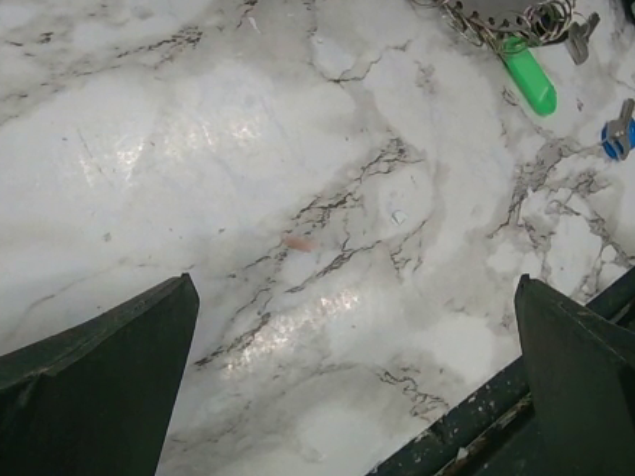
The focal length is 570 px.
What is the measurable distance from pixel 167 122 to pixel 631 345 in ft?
0.50

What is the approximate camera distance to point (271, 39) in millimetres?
214

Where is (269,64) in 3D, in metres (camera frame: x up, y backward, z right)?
(0.065, -0.213, -0.018)

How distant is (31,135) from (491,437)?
8.78 inches

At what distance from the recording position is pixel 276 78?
21.4 centimetres

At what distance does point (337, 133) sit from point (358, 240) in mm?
43

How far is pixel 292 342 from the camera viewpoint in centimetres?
20.5

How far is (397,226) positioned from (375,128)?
0.139ft

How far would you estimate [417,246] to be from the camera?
24.1cm

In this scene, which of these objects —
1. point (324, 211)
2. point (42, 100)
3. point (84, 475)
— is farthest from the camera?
point (324, 211)

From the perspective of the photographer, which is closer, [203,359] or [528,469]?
[203,359]

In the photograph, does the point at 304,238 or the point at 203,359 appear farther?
the point at 304,238

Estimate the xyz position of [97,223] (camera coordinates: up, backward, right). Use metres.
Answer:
(0.004, -0.175, -0.065)

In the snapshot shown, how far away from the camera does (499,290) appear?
0.875 feet

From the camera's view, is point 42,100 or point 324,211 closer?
point 42,100

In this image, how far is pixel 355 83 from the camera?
234mm

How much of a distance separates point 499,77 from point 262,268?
0.17 meters

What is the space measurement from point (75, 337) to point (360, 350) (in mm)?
130

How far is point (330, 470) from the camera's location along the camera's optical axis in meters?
0.21

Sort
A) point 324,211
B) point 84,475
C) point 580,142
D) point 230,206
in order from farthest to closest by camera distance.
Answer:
point 580,142 > point 324,211 > point 230,206 > point 84,475

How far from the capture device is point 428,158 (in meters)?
0.25

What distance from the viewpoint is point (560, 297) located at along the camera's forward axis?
0.12 m

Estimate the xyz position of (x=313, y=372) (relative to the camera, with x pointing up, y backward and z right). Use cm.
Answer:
(-4.8, -20.7, -0.1)
